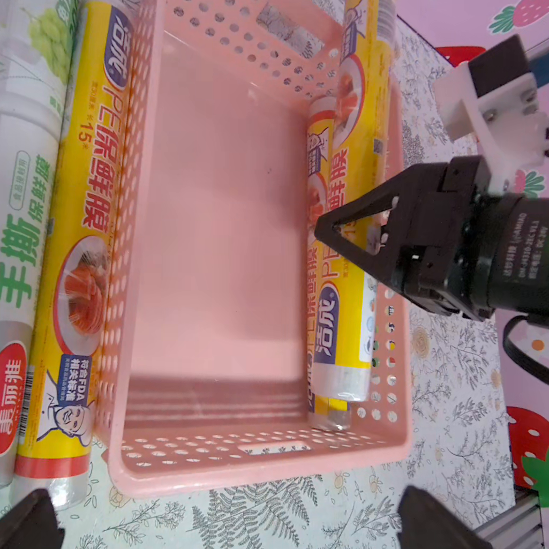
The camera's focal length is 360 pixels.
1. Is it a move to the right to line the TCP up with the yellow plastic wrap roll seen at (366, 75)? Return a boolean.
true
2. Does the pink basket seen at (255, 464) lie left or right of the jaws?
right
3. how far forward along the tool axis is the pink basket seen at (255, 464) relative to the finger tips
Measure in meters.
0.085 m
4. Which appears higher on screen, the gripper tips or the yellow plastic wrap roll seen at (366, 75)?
the yellow plastic wrap roll seen at (366, 75)
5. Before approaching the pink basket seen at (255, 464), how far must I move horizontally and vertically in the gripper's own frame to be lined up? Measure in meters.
0.012 m to the right; 0.092 m down
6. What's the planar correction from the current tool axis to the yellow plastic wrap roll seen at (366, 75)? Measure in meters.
0.102 m to the right; 0.104 m up
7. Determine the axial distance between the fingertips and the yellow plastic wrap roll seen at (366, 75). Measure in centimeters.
25.8 cm
